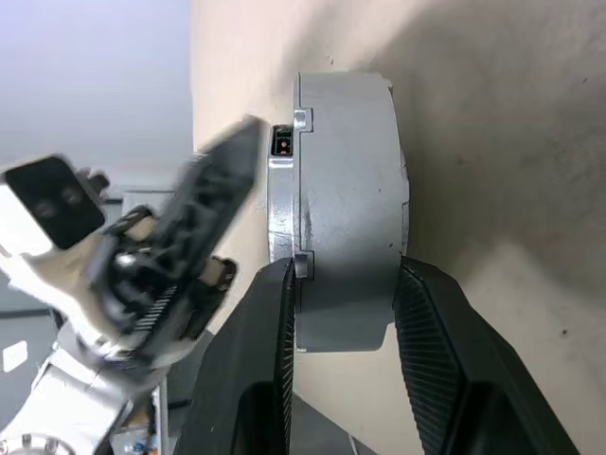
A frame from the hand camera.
Checking: how far is the motor housing at pixel (x=284, y=204) from my camera right now (meters)? 0.098
Is the spot at (x=143, y=318) nearer to the point the photo was taken from than the spot at (x=530, y=165)? No
What's the camera's distance to the spot at (x=334, y=270) (meters)? 0.091
What's the camera's distance to the spot at (x=305, y=29) (meters)? 0.223
How much distance separates the camera from the spot at (x=578, y=187) (meters)? 0.088
Which is at less depth: the spot at (x=438, y=104) or the spot at (x=585, y=325)? spot at (x=585, y=325)
Estimate the true distance between the spot at (x=530, y=165) and the motor housing at pixel (x=284, y=204). [meters] 0.066
